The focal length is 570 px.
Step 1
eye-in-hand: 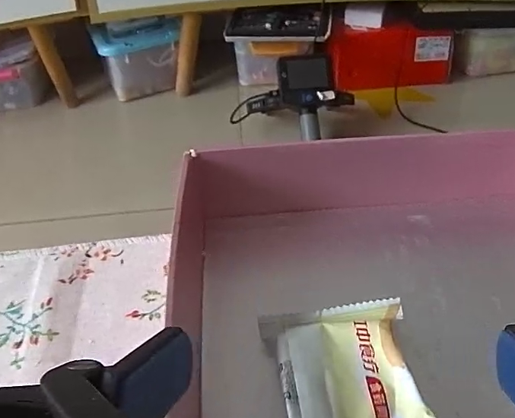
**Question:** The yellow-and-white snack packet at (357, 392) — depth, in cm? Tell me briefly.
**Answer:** 20.5 cm.

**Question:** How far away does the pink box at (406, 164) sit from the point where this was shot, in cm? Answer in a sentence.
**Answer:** The depth is 29.3 cm.

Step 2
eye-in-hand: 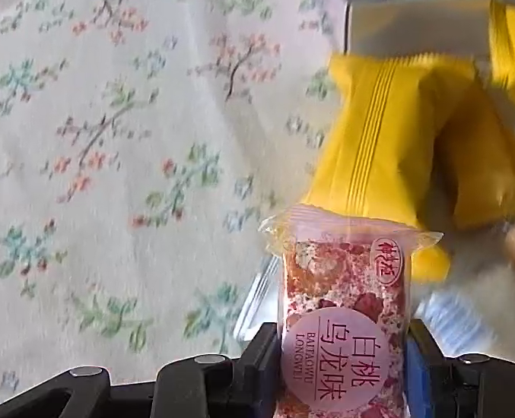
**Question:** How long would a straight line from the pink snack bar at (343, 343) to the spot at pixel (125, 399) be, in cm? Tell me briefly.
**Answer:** Roughly 5.7 cm.

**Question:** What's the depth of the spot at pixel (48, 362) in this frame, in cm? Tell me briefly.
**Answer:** Somewhere near 22.7 cm.

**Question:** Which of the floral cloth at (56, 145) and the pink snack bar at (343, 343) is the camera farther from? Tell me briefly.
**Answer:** the floral cloth

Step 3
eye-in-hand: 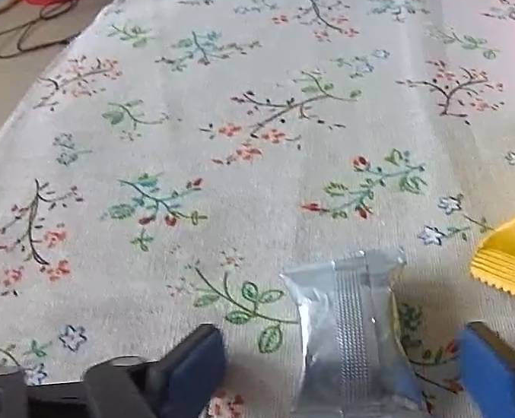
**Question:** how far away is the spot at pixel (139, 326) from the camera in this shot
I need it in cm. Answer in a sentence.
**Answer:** The spot at pixel (139, 326) sits about 17.2 cm away.

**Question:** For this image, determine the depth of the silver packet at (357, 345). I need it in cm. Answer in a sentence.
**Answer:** I'd say 13.6 cm.

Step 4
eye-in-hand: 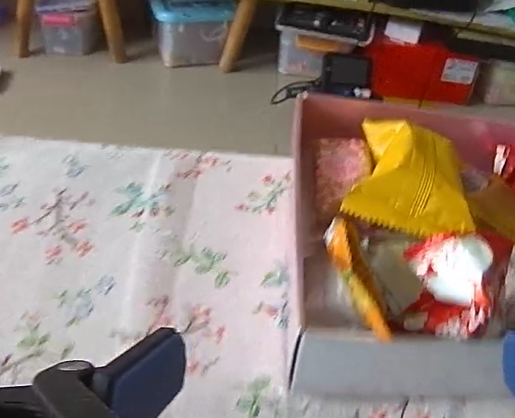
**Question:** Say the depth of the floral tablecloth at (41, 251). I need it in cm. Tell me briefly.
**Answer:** 30.1 cm from the camera.

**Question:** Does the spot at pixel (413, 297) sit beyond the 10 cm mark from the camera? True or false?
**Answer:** true

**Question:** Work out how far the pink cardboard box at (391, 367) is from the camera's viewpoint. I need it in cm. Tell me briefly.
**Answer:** 22.9 cm, roughly.

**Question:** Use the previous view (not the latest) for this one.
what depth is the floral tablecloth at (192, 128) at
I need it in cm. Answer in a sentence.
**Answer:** The floral tablecloth at (192, 128) sits about 25.0 cm away.

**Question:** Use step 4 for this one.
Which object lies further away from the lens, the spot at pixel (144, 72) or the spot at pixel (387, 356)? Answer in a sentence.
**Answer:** The spot at pixel (144, 72) is farther.

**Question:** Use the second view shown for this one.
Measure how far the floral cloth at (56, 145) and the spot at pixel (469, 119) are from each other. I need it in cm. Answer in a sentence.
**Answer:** They're about 21.5 cm apart.

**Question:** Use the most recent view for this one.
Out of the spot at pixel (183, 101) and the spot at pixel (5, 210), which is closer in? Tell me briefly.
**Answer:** The spot at pixel (5, 210), by the look of it.

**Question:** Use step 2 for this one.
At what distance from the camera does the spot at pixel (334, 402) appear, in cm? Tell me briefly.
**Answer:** Roughly 12.9 cm from the viewpoint.

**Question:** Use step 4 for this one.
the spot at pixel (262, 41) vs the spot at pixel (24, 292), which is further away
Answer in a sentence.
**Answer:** My answer is the spot at pixel (262, 41).

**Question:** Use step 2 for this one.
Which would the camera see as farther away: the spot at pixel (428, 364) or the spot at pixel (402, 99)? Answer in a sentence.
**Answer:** The more distant is the spot at pixel (402, 99).

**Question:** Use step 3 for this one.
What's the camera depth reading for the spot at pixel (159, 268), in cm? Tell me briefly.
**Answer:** Roughly 18.9 cm.

